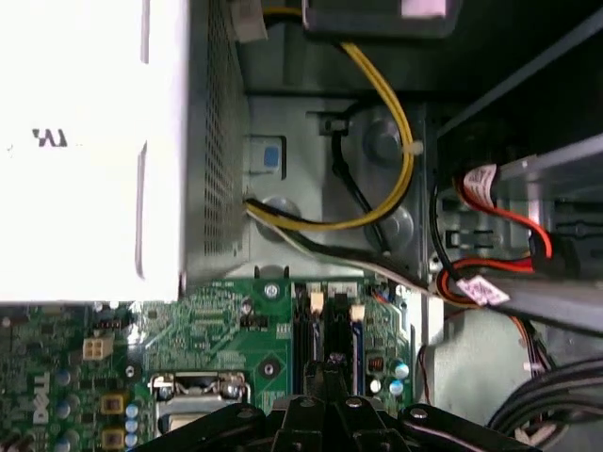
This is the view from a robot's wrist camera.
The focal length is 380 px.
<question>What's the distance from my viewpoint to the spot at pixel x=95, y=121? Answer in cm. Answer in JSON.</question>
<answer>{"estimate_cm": 6.6}</answer>
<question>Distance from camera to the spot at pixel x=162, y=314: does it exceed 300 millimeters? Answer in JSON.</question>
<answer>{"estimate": false}</answer>
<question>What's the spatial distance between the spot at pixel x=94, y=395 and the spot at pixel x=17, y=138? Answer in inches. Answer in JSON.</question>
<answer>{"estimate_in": 7.1}</answer>
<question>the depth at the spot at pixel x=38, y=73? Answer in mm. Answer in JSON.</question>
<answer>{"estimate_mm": 66}</answer>
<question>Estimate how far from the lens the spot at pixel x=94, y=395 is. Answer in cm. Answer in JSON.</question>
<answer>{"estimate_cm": 20.0}</answer>
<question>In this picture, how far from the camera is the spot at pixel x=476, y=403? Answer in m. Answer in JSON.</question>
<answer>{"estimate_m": 0.231}</answer>
